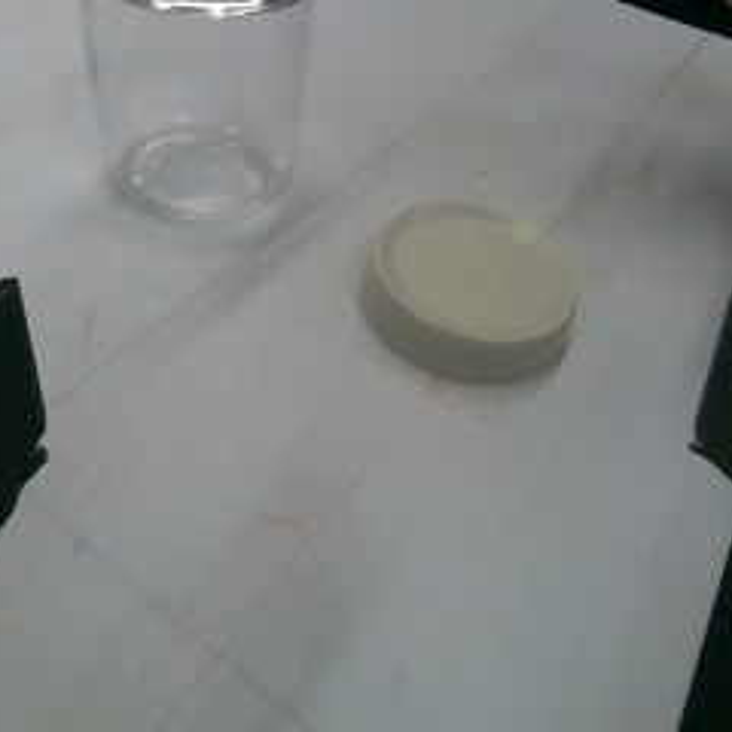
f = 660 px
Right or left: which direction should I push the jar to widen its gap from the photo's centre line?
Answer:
Left.
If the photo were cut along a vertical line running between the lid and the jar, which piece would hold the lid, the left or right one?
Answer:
Right.
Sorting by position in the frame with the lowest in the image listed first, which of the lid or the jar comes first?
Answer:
The lid.
